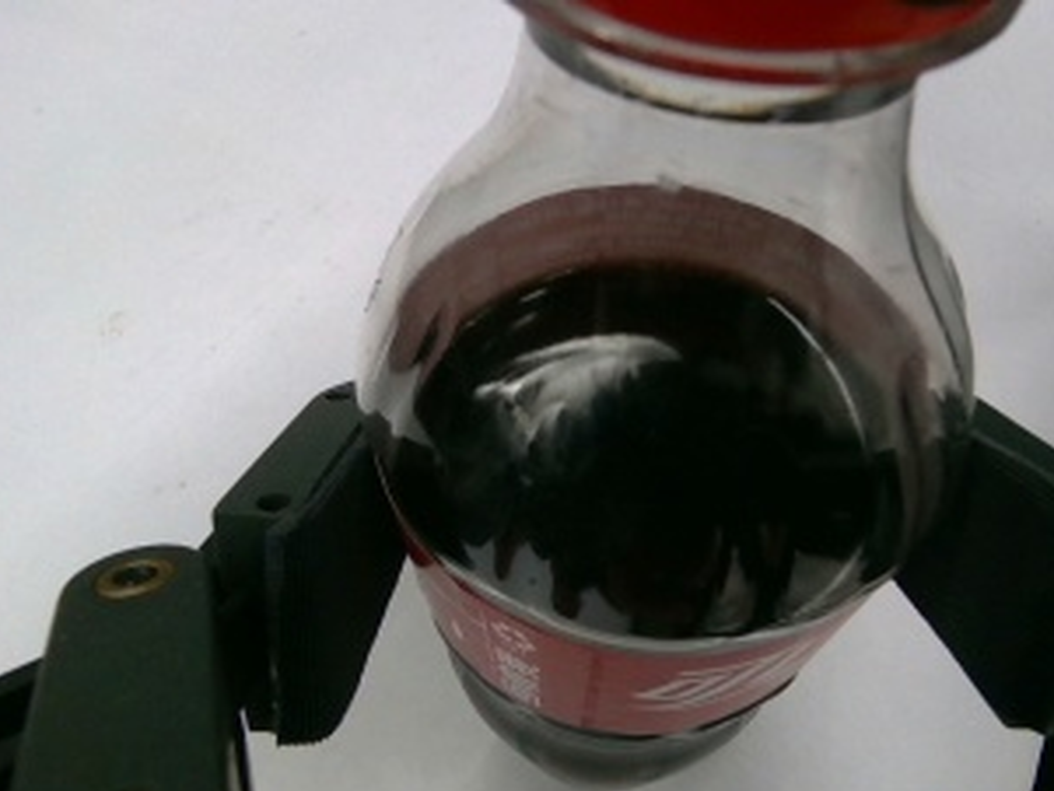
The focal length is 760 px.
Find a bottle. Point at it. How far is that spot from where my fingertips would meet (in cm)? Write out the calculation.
Where the fingertips would meet: pixel (649, 470), depth ≈ 11.4 cm
Bottle: pixel (663, 376), depth ≈ 6.7 cm
Forward = object depth − fingertip depth = 6.7 − 11.4 = -4.7 cm
Right of the fingertips ≈ -0.3 cm
Down from the fingertips ≈ -1.1 cm
Straight-line distance = √(forward² + right² + down²) = √((-4.7)² + (-0.3)² + (-1.1)²) = 4.8 cm
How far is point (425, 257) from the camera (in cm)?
7.8
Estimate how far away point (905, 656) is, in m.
0.188
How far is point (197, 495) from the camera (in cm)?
20.3
